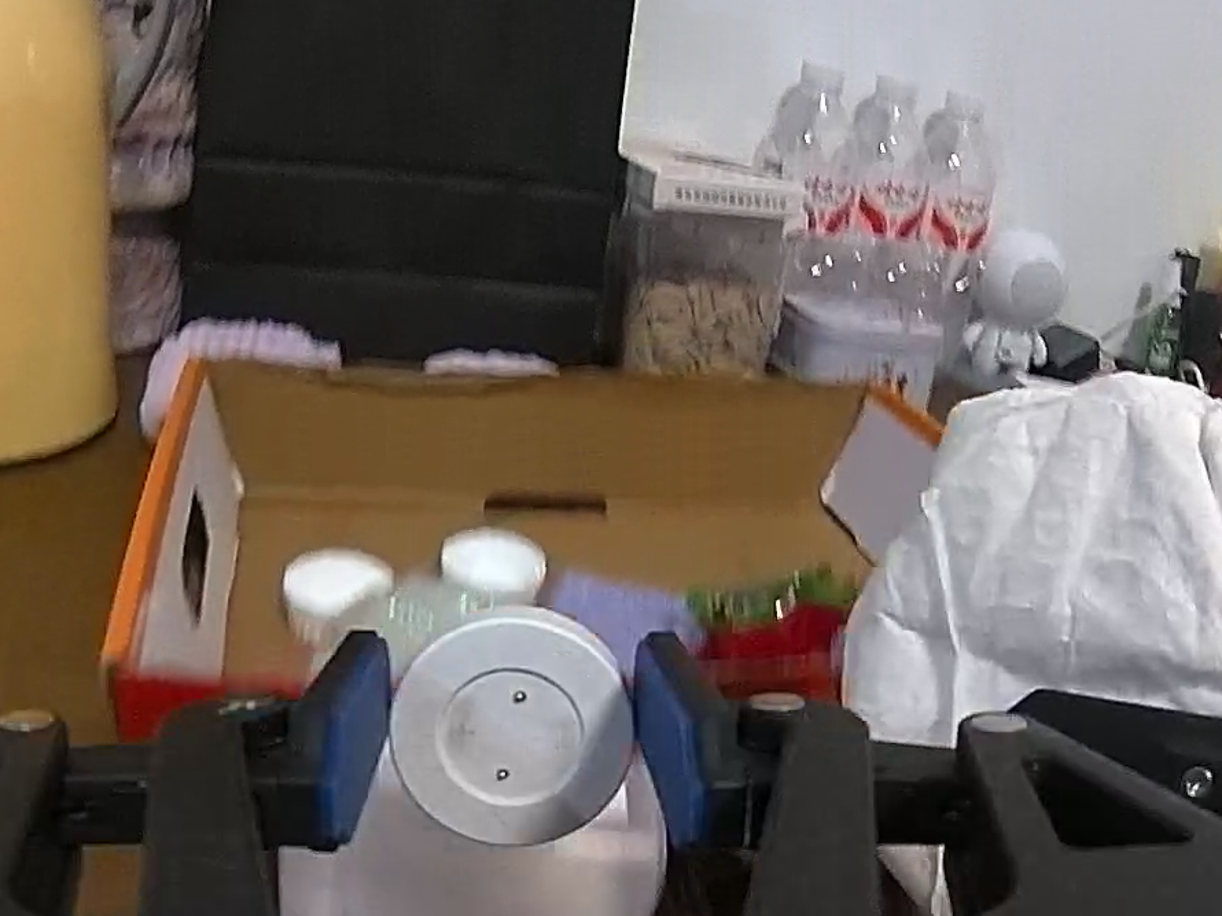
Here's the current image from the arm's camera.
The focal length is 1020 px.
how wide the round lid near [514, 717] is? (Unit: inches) 1.4 inches.
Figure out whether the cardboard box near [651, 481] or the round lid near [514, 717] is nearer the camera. The round lid.
